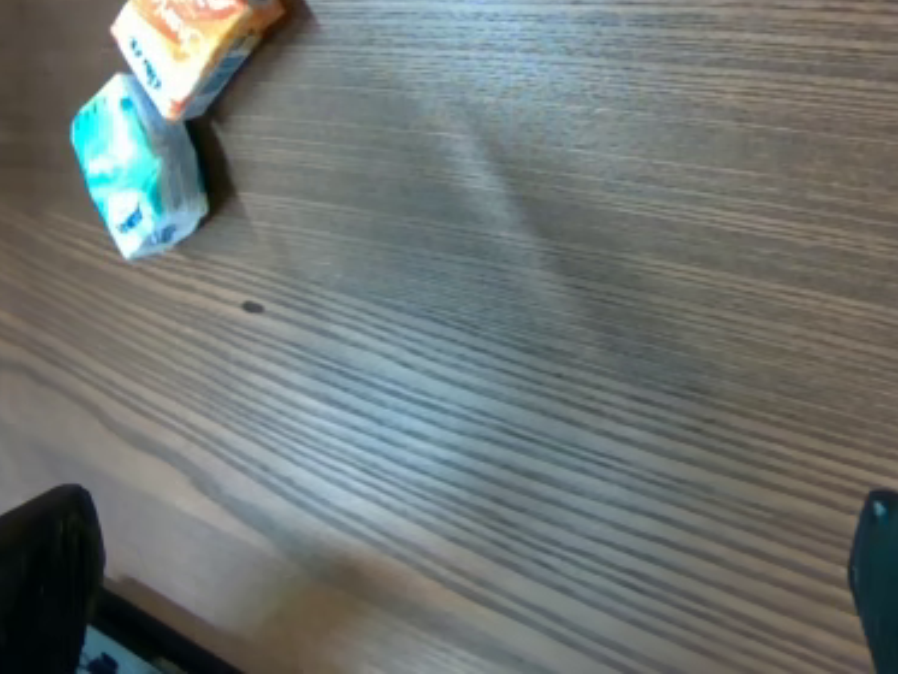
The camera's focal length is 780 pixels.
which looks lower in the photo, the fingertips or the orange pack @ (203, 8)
the fingertips
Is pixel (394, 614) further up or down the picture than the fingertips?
down
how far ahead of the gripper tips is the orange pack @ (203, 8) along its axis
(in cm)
24.6
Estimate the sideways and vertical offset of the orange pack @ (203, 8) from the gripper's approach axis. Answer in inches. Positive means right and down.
[-4.3, -1.0]
